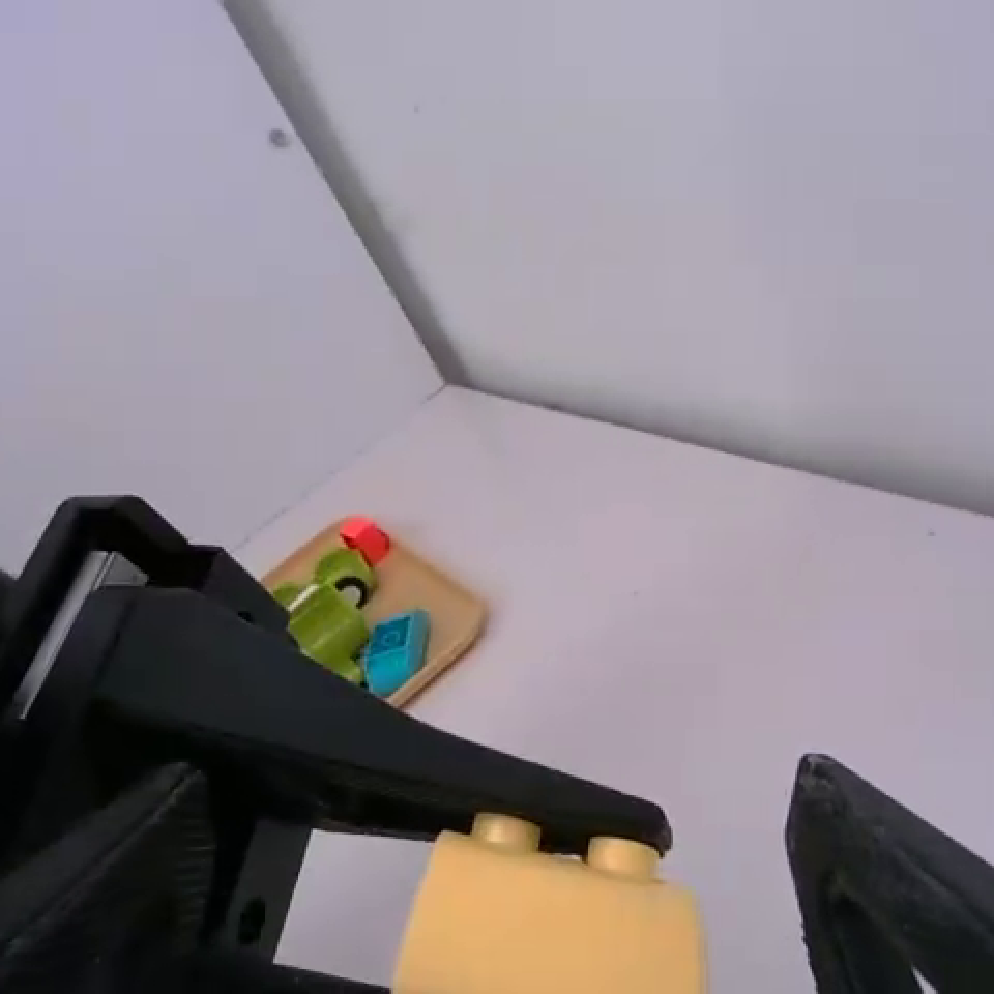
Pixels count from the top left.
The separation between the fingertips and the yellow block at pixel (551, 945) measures 1.6 centimeters.
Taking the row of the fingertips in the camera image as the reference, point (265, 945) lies below it.
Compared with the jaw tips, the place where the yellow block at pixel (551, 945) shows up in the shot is lower.
